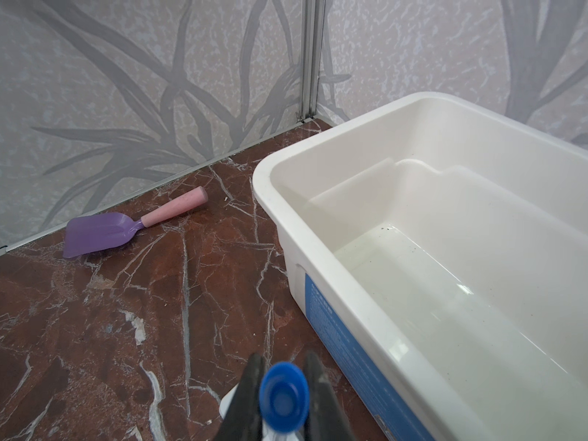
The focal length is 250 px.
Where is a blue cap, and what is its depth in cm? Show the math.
Location: (283, 386)
Opposite edges: (259, 397), (309, 397)
Size in pixels = 309 - 259 = 50 px
Real size ≈ 1.4 cm
Depth = focal length × real size / size in pixels = 250 × 1.4 / 50 = 7.0 cm
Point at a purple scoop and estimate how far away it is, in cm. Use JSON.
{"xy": [99, 232], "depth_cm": 36.1}
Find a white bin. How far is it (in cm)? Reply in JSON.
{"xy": [459, 232], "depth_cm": 29.1}
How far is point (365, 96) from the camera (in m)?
0.498
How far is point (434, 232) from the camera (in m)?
0.317
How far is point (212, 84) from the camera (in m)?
0.480
